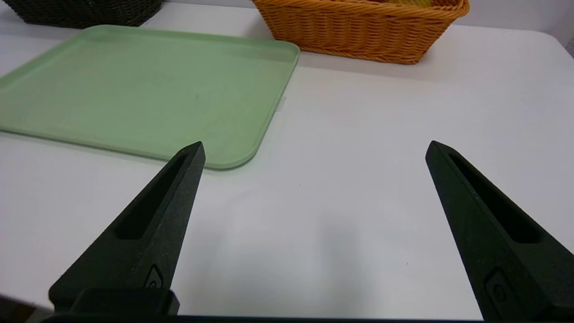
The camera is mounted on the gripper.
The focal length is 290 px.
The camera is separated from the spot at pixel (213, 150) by 11.8 in.
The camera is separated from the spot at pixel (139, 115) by 13.5 in.
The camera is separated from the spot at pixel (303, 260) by 8.6 in.
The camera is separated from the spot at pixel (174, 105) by 14.1 in.
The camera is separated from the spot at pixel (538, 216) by 9.7 in.
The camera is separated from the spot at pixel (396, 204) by 10.1 in.
